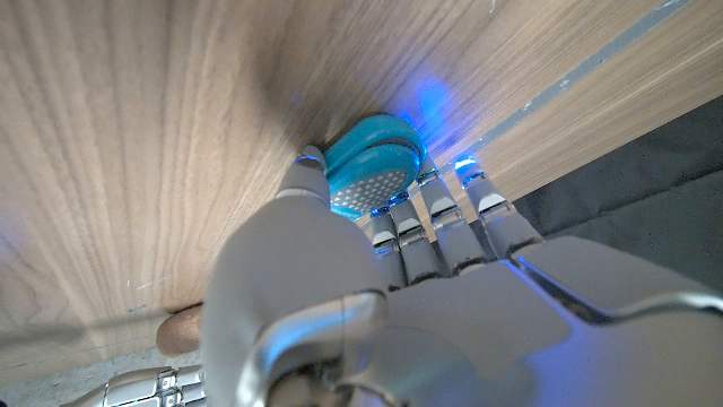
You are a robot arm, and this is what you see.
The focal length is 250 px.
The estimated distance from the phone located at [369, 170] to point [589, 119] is 0.237 m.
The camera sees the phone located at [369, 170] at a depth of 0.125 m.
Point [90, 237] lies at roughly 0.160 m from the camera.
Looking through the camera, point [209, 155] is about 0.129 m away.
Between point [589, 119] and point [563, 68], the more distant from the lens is point [589, 119].
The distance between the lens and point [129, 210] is 0.149 m.
